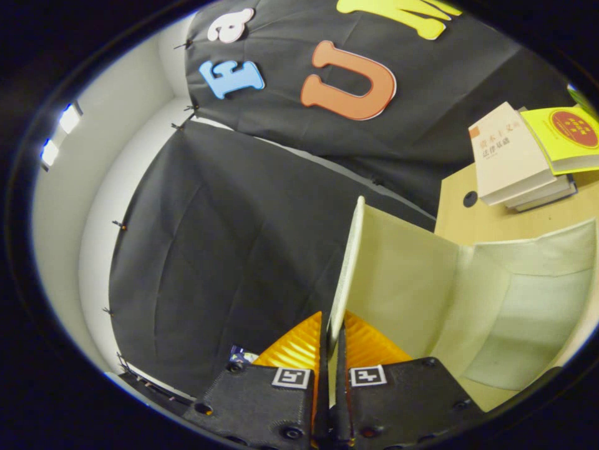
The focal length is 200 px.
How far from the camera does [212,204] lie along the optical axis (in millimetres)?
936

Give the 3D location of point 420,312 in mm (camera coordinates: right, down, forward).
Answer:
(126, 107, 171)

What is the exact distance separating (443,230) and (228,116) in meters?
1.167

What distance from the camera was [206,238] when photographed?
911 millimetres

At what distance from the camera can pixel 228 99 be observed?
2.602 ft

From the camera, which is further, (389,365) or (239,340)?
(239,340)

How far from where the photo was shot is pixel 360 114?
59.2 cm

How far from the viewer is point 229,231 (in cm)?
90.9

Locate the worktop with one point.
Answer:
(598,193)

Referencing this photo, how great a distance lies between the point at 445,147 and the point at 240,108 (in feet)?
3.007

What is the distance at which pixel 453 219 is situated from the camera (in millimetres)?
493

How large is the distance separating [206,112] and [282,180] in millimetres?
739

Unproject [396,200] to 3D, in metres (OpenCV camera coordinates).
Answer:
(0.414, -0.127, 0.808)

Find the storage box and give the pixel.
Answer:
[504,300]

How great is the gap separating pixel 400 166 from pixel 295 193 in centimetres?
45.8

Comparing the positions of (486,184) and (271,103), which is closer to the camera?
(486,184)

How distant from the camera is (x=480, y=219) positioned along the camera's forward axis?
373mm

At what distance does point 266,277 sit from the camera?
86.8cm

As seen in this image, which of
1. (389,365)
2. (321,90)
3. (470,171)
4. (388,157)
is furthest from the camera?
(388,157)
